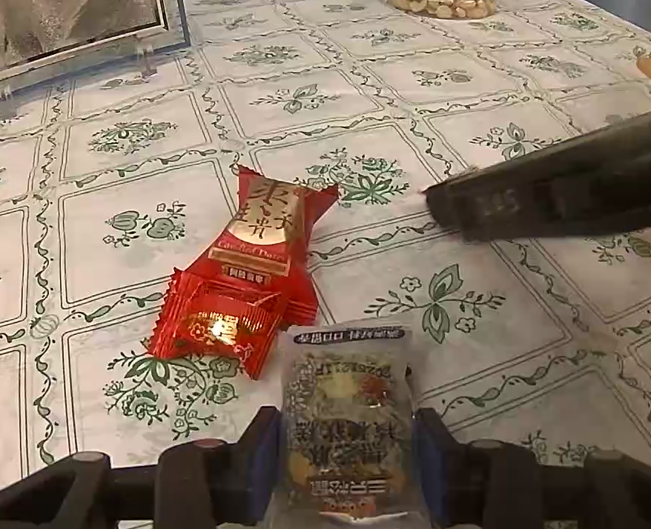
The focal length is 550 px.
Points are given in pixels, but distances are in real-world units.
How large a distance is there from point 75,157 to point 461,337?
0.227 metres

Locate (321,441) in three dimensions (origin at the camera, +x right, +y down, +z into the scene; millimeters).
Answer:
(-1, 46, 138)

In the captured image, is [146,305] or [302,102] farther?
[302,102]

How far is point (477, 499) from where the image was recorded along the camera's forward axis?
0.303 feet

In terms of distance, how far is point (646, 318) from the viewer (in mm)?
198

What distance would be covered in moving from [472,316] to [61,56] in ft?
1.072

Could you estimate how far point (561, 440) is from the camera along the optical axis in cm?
16.2

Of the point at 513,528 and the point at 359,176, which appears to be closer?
the point at 513,528

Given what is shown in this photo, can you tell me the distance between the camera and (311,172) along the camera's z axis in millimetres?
269

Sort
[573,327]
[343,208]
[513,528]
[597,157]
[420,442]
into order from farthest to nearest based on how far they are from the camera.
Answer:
1. [343,208]
2. [573,327]
3. [420,442]
4. [597,157]
5. [513,528]

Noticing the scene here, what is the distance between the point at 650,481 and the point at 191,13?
511 mm

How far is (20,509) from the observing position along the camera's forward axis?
7.5cm

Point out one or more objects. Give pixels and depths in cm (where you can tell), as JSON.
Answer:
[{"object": "large red snack packet", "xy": [245, 279], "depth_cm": 19.5}, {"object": "clear nut snack packet", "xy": [345, 424]}]

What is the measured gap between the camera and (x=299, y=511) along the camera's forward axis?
0.440 feet

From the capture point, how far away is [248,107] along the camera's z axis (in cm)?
31.9

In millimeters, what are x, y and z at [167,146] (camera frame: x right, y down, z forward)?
(-85, -64, 288)

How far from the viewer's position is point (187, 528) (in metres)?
0.071

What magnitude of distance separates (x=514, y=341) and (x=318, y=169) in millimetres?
130
